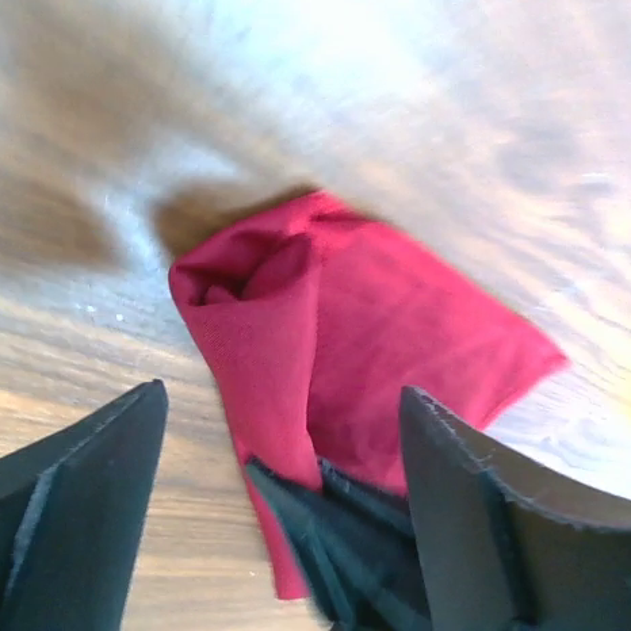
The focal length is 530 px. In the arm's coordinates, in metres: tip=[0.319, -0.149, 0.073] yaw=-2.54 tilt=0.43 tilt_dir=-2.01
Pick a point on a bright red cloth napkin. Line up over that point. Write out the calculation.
Bright red cloth napkin: pixel (352, 282)
Going straight down, the gripper lands at: (252, 341)
Error right in the image ≈ 0.051 m
Error up in the image ≈ -0.007 m (as if seen from straight overhead; perspective puts the point's pixel above the landing spot)
Image right, in the arm's axes = (cos(yaw), sin(yaw)) = (cos(-2.54), sin(-2.54)) = (-0.824, -0.566)
Image up, in the arm's axes = (-sin(yaw), cos(yaw)) = (0.566, -0.824)
Move = error right × image right + error up × image up = 0.051 × (-0.824, -0.566) + (-0.007) × (0.566, -0.824) = (-0.046, -0.023) m
New position = tip + move = (0.319, -0.149) + (-0.046, -0.023) = (0.273, -0.172) m
Distance to move = √((-0.046)² + (-0.023)²) = 0.051 m
Already lined up (within 0.02 m)? 0.051 ≥ 0.02, so no
